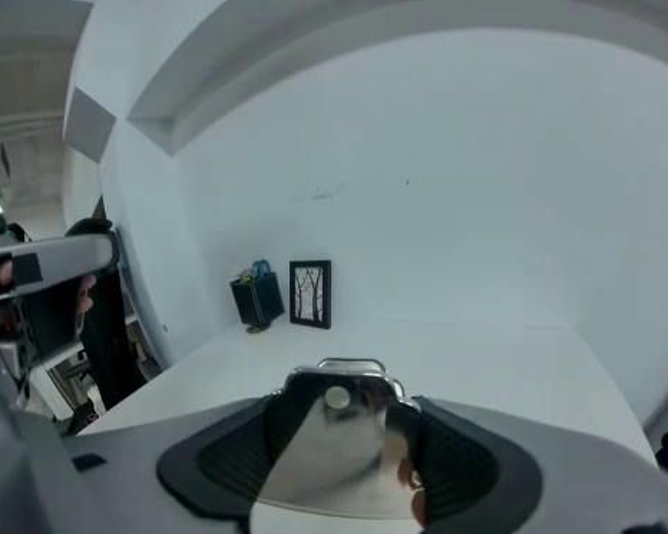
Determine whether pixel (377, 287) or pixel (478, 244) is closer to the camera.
pixel (478, 244)
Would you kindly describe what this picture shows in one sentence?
A wide-angle view from a gripper shows a white table against a white wall, with a dark holder of small items and a black-framed tree picture standing on it, and other equipment partly visible at the left.
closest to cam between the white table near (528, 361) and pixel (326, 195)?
white table near (528, 361)
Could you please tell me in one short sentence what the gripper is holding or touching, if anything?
The gripper does not appear to be holding anything.
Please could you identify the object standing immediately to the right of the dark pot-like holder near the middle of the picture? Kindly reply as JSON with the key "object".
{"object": "black-framed picture of bare trees"}
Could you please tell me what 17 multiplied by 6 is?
It is 102.
